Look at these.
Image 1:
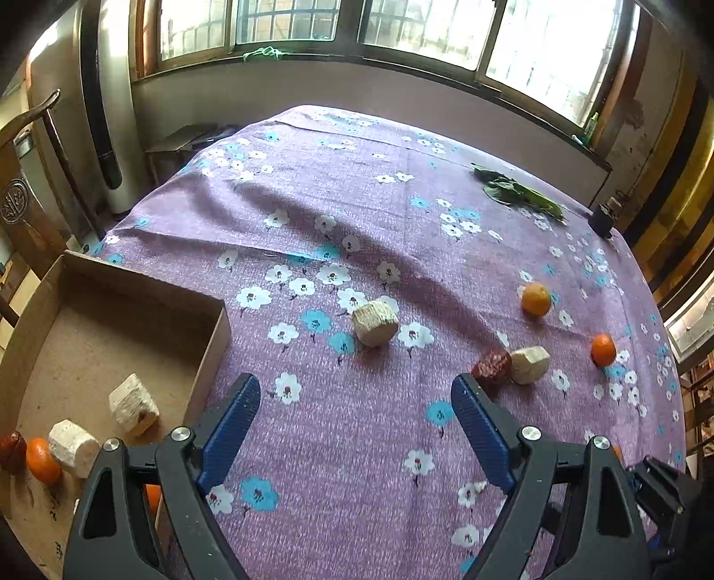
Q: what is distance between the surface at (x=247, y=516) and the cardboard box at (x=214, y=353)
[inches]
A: about 4.1 in
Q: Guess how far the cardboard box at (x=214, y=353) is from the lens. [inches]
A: about 6.0 in
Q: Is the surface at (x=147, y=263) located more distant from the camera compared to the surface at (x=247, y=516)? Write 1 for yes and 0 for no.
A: 1
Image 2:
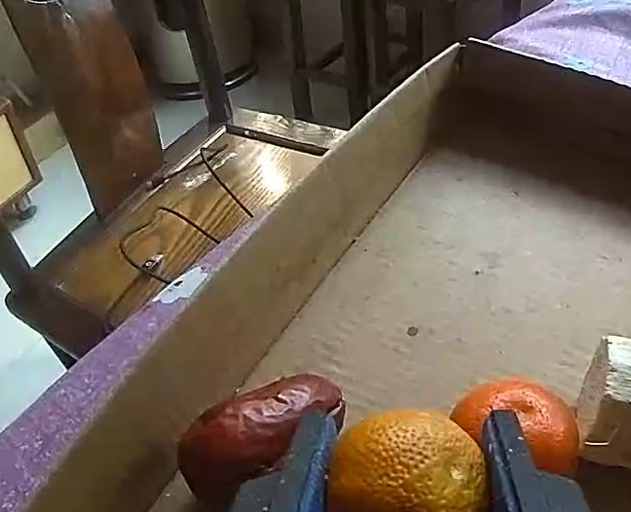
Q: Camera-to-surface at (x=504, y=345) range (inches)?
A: about 7.2 in
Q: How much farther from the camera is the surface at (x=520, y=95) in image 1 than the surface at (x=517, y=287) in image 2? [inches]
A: 23.6 in
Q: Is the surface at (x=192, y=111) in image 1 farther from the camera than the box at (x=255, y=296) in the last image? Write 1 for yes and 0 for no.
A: 1
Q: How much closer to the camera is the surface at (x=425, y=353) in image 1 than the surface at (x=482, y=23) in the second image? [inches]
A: 45.7 in
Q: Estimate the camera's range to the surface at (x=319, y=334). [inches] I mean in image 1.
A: about 7.8 in
